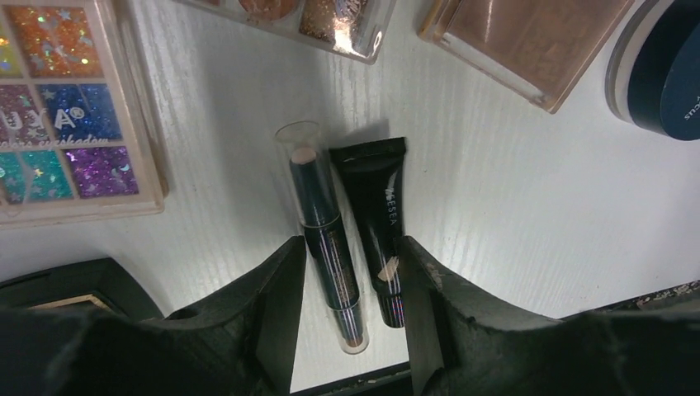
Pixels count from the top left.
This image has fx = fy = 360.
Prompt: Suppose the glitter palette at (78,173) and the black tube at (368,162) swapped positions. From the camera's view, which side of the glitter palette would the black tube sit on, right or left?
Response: left

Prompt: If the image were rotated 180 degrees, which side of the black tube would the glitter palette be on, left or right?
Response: right

